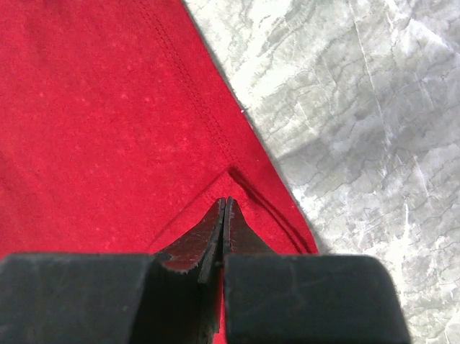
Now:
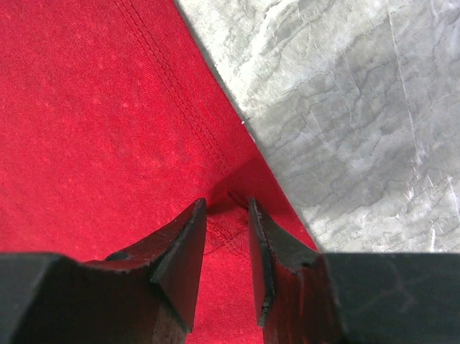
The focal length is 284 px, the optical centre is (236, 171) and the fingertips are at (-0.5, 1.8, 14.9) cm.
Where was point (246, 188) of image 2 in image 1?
[245, 169]
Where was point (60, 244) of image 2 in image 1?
[83, 226]
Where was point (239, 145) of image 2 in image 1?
[239, 131]
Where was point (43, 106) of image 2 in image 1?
[80, 102]
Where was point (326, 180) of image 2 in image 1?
[313, 161]
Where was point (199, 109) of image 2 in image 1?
[207, 101]
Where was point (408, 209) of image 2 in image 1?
[383, 185]
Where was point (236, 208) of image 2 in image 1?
[236, 186]
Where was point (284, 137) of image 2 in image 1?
[276, 123]
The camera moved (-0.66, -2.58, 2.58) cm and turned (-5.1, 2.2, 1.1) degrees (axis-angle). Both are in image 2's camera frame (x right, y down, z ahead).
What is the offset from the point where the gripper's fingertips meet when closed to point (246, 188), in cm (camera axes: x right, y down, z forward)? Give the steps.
Same point in image 1: (245, 169)
Lens distortion: small
With the camera's turn undone = (245, 169) rotated by (5.1, -2.2, -1.1) degrees = (234, 144)
Parallax in y = 144 - 188 = -44 px
Pixels from centre = 144 - 171 = -27 px
Depth = (focal length * move down - pixels from centre * move ahead) / parallax = (284 * (-2.58) - (-27) * 2.58) / (-44) = (-732.72 - (-69.66)) / (-44) = -663.06 / (-44) = 15.1 cm
Right of the camera = (x - centre x) * depth / focal length = (246 - 236) * 15.1 / 284 = 0.5 cm
Down from the camera = (y - centre y) * depth / focal length = (188 - 171) * 15.1 / 284 = 0.9 cm
Offset = (right, down, depth) - fingertips = (0.5, 0.9, 15.1) - (-0.5, 1.8, 14.9) = (1.0, -0.9, 0.2) cm
Between the fingers? maybe
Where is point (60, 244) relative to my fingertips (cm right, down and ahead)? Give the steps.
Same point in image 1: (83, 226)
Lens distortion: small
With the camera's turn undone = (83, 226) rotated by (5.1, -2.2, -1.1) degrees = (72, 204)
Parallax in y = 204 - 244 = -40 px
Pixels from centre = 204 - 171 = 33 px
Depth = (focal length * move down - pixels from centre * move ahead) / parallax = (284 * (-2.58) - 33 * 2.58) / (-40) = (-732.72 - 85.14) / (-40) = -817.86 / (-40) = 20.4 cm
Right of the camera ~ -12.8 cm
Down from the camera ~ 5.3 cm
Offset = (right, down, depth) - fingertips = (-12.8, 5.3, 20.4) - (-0.5, 1.8, 14.9) = (-12.3, 3.5, 5.5) cm
Between the fingers? no
